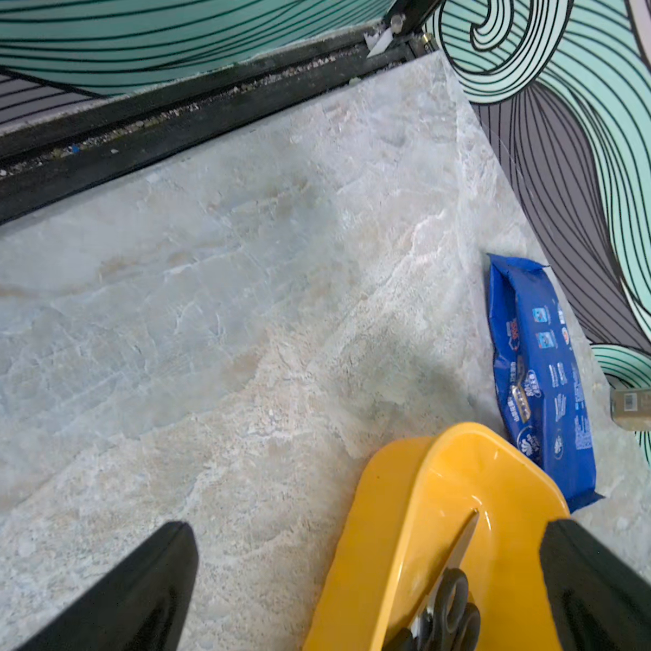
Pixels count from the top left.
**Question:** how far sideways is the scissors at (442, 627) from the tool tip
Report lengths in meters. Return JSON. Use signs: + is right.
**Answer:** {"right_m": 0.046}

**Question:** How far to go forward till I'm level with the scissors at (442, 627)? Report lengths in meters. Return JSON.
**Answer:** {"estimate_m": 0.063}

